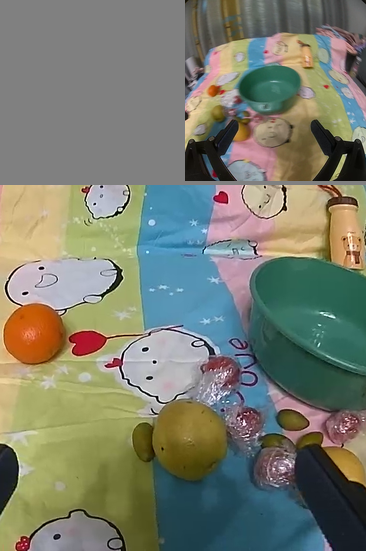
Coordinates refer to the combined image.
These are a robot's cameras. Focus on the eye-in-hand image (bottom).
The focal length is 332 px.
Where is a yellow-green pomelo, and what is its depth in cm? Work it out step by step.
Location: (189, 439)
Edges: (159, 412), (217, 465)
Apparent span = √((217 - 159)² + (465 - 412)²) = 79 px
True span ≈ 5.7 cm
Depth = focal length × true span / apparent span = 332 × 5.7 / 79 = 24.0 cm
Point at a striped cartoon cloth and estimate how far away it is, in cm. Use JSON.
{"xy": [73, 539], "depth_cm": 19.8}
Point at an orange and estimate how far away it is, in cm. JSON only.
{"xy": [32, 334], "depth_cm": 30.6}
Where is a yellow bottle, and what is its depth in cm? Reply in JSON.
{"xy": [346, 232], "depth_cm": 50.6}
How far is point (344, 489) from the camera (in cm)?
7.7
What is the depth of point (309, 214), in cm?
54.7
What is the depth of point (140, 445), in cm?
25.2
